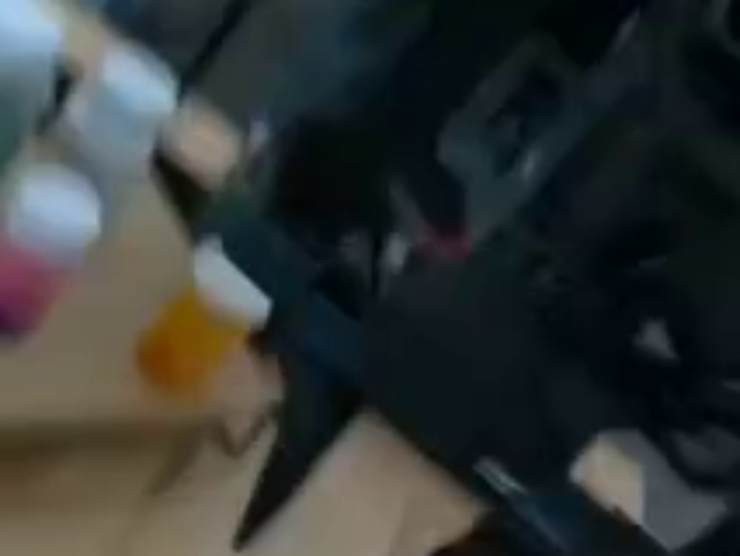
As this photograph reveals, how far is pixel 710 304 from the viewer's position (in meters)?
0.272

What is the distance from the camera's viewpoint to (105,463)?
0.585m

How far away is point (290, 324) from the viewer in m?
0.366

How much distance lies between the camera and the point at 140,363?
0.586m

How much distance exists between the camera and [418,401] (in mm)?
308

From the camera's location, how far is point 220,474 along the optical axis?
2.066 feet

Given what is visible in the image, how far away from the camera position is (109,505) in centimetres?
56.6

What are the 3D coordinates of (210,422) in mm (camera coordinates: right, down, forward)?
(-92, 84, 654)

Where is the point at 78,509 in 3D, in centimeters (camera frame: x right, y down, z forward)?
(-14.4, 11.4, 55.3)

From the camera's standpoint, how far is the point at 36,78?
52.6 cm

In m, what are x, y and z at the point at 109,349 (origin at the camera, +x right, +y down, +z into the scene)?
(-0.132, 0.037, 0.578)

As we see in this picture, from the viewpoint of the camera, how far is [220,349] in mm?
580
